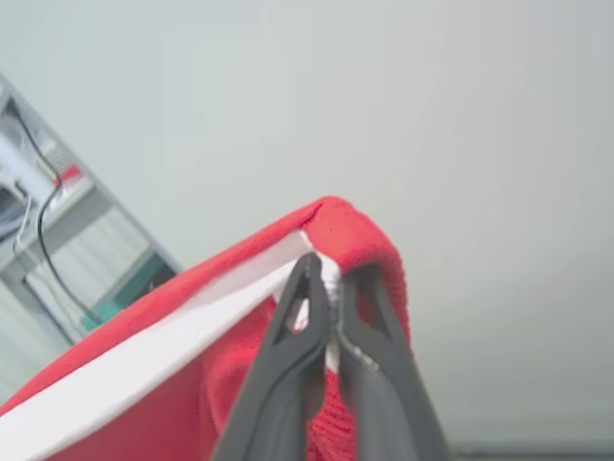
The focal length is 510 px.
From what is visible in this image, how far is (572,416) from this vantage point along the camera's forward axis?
541mm

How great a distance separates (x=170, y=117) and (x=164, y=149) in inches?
1.89

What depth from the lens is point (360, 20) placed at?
0.398 meters

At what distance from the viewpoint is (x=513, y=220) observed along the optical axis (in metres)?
0.447

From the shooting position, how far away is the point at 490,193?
0.442 metres

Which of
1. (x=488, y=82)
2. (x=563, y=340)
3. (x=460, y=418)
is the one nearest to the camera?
(x=488, y=82)

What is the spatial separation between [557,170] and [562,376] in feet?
0.756

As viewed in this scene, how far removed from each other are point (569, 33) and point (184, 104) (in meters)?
0.371

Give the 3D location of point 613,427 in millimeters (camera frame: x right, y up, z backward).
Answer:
(312, -200, -522)

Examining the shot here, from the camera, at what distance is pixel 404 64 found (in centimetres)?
40.9

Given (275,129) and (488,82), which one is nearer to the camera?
(488,82)

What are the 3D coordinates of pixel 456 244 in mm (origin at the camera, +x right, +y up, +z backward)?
(143, -13, -487)

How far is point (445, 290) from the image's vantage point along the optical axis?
523 millimetres

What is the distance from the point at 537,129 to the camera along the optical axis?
0.394m

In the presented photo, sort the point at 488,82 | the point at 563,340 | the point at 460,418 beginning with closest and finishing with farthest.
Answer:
the point at 488,82, the point at 563,340, the point at 460,418

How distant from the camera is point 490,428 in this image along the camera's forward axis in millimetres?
618

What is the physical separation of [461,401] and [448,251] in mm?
218

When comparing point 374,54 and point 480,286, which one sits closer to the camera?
point 374,54

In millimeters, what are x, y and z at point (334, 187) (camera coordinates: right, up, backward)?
(29, 44, -514)

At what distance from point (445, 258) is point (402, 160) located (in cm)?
11.1

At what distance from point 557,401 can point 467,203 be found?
0.250 m

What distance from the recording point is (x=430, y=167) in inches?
17.85
